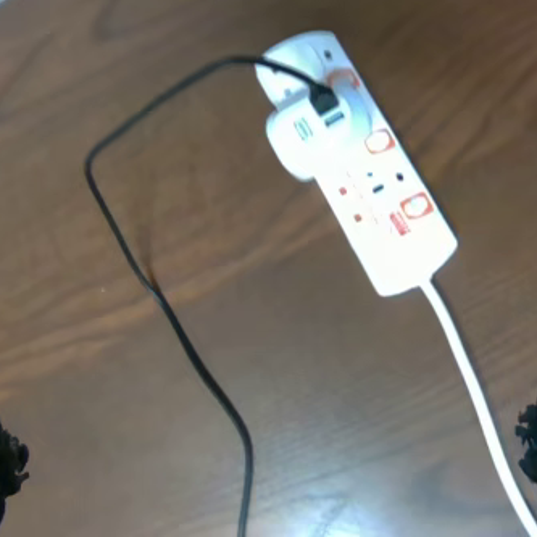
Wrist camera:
the white adapter block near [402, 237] lateral offset from jaws (millimeters) ... right by 103
gripper advance to level with the white adapter block (millimeters) ... 261
